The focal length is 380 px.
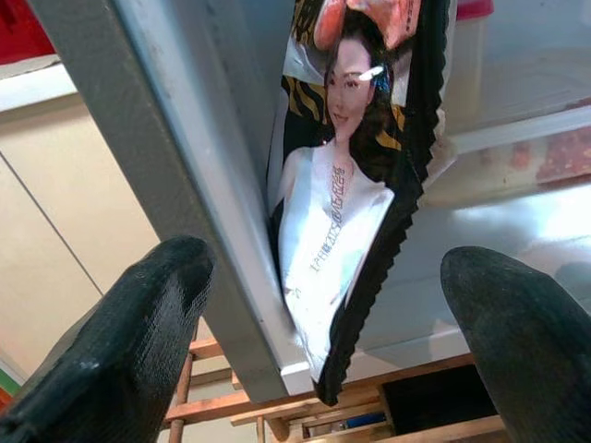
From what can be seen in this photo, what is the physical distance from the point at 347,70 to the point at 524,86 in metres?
0.231

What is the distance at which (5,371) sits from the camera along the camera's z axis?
2.745ft

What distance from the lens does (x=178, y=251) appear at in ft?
0.279

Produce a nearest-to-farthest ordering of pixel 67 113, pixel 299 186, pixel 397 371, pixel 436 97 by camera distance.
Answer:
pixel 436 97, pixel 299 186, pixel 397 371, pixel 67 113

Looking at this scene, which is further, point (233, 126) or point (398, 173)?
point (233, 126)

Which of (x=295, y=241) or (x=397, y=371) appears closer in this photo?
(x=295, y=241)

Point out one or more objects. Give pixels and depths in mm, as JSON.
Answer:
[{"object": "glossy printed foil snack packet", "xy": [336, 221], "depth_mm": 143}]

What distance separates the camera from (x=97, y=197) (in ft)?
2.018

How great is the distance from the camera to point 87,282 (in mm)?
718

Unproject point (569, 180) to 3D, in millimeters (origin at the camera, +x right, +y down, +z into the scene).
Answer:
(191, -29, 258)

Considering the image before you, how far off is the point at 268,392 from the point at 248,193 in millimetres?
119

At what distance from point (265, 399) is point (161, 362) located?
164 millimetres

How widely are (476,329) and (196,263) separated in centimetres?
6.7

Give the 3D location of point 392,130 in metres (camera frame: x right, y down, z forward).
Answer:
(0.029, -0.027, 0.111)

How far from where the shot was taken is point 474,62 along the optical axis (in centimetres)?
22.1

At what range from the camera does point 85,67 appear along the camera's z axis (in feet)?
0.353

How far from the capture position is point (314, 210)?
0.153 m

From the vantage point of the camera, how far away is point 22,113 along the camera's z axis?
0.529 metres
